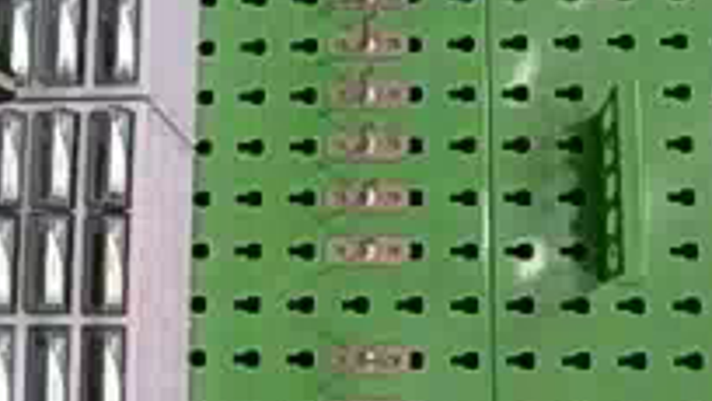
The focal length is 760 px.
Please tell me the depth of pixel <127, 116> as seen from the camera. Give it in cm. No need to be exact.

About 57 centimeters.

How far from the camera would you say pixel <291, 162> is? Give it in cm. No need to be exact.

About 72 centimeters.

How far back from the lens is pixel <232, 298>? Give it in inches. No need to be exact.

About 27 inches.

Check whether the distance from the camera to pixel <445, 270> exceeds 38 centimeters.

Yes.

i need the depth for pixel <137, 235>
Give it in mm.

About 554 millimeters.

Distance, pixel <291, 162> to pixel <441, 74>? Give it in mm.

About 165 millimeters.

